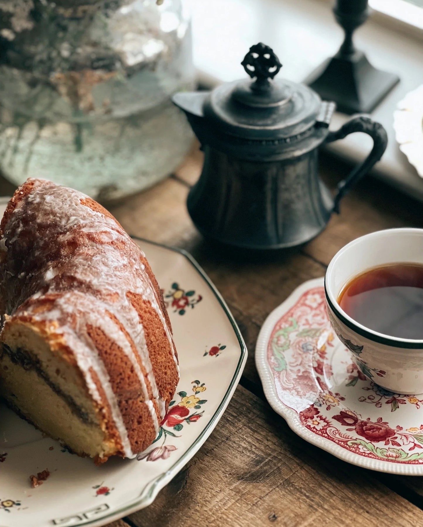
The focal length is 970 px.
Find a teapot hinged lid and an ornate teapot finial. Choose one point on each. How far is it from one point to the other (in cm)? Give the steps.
Teapot hinged lid: at (263, 101), depth ≈ 66.9 cm
Ornate teapot finial: at (261, 64), depth ≈ 66.9 cm
Gap across the image ≈ 2.6 cm
Depth gap = 66.9 - 66.9 = 0.0 cm
Distance = sqrt(gap across the image^2 + depth gap^2) = sqrt(2.6^2 + 0.0^2) = 2.6 cm
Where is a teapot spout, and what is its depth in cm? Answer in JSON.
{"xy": [193, 110], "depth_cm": 68.5}
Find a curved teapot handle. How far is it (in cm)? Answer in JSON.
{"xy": [369, 160], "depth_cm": 70.6}
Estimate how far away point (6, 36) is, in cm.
72.6
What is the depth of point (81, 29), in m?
0.730
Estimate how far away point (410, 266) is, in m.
0.640
